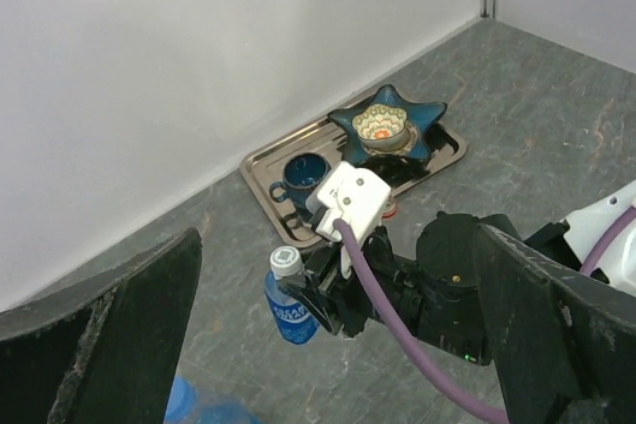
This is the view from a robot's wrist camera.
### For a viewer looking at a mirror reflection of this photo, which item sits on the left-hand side, the white cap located at (x=284, y=260) or the blue cap located at (x=183, y=394)?
A: the blue cap
B: the white cap
B

### To narrow the gap between the blue cap located at (x=183, y=394) and the white cap located at (x=284, y=260) by nudging only the white cap located at (x=284, y=260), which side of the white cap located at (x=284, y=260) do you touch, right or left, in the camera's view?
A: right
B: left
A

